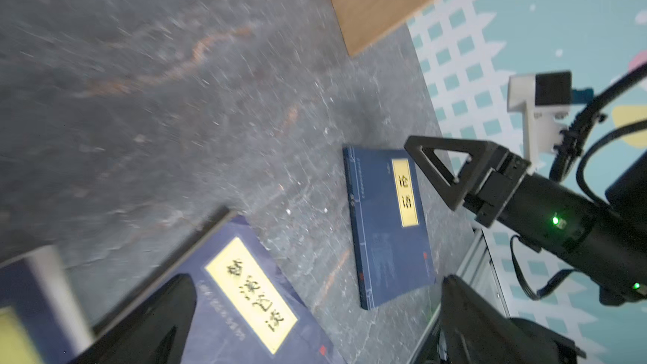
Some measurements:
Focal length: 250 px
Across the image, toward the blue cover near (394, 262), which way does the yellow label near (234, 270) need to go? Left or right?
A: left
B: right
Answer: B
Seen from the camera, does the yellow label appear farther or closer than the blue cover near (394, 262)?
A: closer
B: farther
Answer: A
